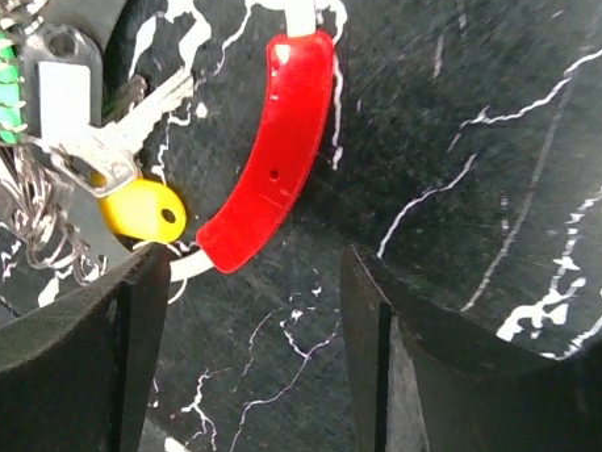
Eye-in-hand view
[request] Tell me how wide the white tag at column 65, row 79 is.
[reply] 1.6 centimeters
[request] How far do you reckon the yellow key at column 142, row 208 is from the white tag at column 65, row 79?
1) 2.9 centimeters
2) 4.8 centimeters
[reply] 2
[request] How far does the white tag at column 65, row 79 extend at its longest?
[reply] 2.4 centimeters
